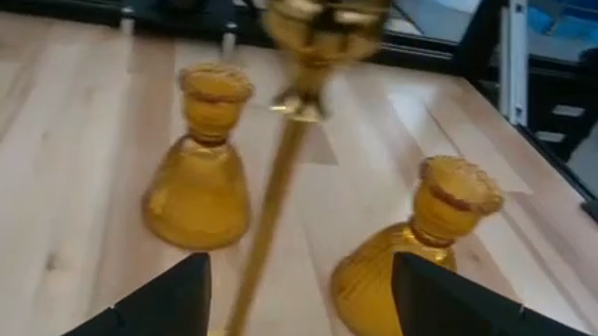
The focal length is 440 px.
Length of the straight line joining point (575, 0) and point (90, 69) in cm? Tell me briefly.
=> About 350.6 cm.
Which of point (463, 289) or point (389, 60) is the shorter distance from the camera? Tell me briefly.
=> Point (463, 289) sits closer.
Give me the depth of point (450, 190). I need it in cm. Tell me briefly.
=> Estimated at 19.3 cm.
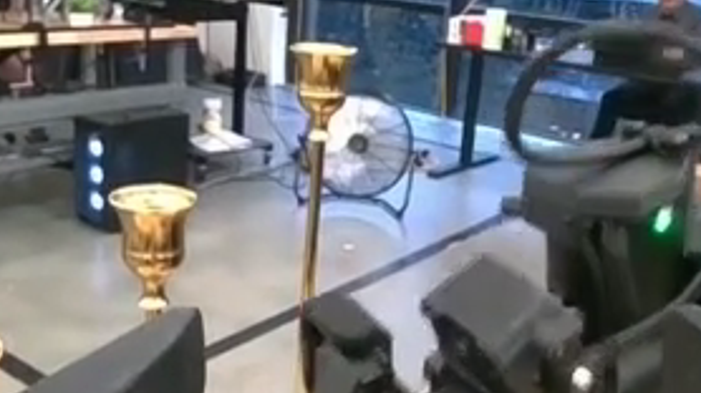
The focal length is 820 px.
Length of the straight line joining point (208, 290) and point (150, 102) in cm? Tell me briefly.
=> About 121.9 cm.
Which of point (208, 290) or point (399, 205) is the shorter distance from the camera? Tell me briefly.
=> Point (208, 290) sits closer.
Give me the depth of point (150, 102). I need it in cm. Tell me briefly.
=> Estimated at 398.2 cm.
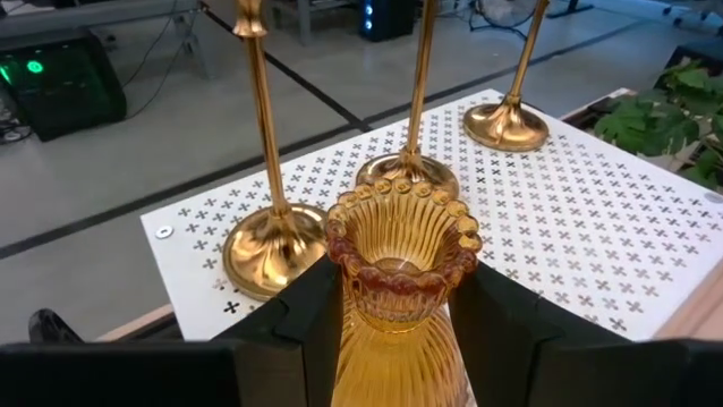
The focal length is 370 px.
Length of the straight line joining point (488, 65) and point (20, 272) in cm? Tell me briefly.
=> About 318.1 cm.
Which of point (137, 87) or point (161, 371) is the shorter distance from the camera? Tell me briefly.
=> Point (161, 371) sits closer.
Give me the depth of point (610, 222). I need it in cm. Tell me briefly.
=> Estimated at 24.1 cm.
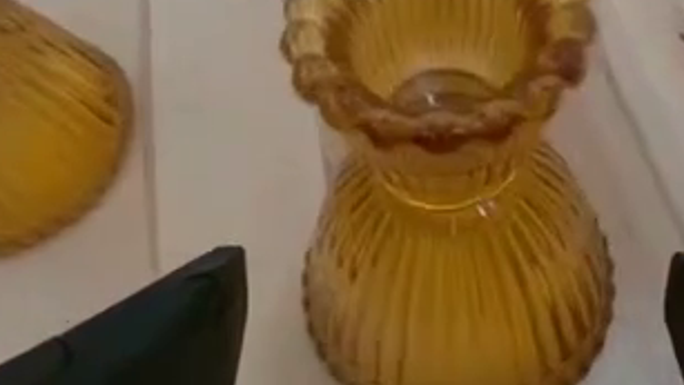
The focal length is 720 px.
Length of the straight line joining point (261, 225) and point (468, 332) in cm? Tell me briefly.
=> About 6.5 cm.
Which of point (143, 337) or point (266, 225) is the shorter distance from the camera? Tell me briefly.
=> Point (143, 337) sits closer.
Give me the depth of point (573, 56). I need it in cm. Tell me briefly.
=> Estimated at 8.9 cm.
